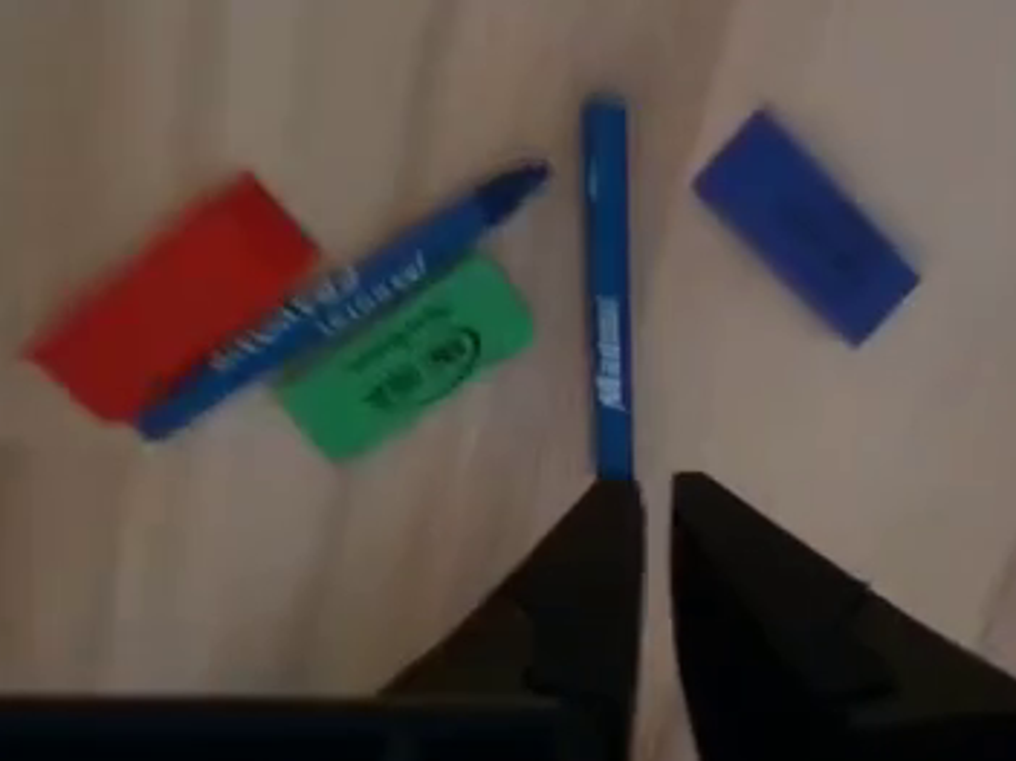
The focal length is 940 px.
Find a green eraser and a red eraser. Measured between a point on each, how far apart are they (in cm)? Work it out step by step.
Green eraser: pixel (458, 325), depth ≈ 17.9 cm
Red eraser: pixel (221, 264), depth ≈ 16.5 cm
Difference across the image ≈ 4.1 cm
Depth difference = 17.9 - 16.5 = 1.4 cm
Straight-line distance = √(difference across the image² + depth difference²) = √(4.1² + 1.4²) = 4.3 cm
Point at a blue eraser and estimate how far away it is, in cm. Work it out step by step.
Location: (768, 189)
Edge pixels: (770, 265), (842, 193)
Span in pixels = √((842 - 770)² + (265 - 193)²) = 102 px
True span ≈ 2.0 cm
Distance from the camera = focal length × true span / span in pixels = 940 × 2.0 / 102 = 18.4 cm
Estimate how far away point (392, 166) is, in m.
0.170
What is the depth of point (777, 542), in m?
0.085
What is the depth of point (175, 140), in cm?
16.1
